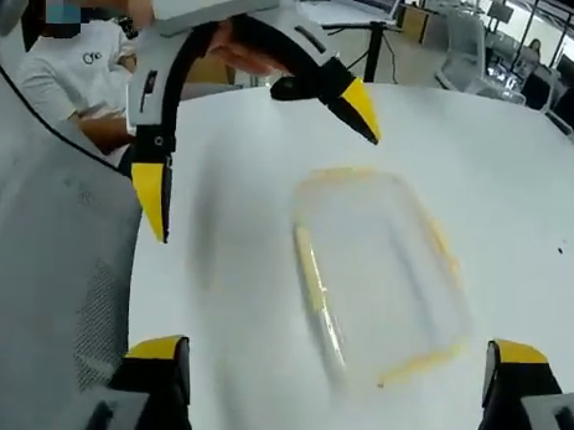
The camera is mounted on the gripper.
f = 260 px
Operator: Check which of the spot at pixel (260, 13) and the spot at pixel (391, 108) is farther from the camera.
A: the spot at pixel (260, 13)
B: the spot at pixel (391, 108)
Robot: B: the spot at pixel (391, 108)
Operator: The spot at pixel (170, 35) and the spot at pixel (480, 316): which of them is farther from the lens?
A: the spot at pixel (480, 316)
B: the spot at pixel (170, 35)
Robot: A: the spot at pixel (480, 316)
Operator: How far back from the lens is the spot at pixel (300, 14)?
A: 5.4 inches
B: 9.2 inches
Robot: A: 5.4 inches
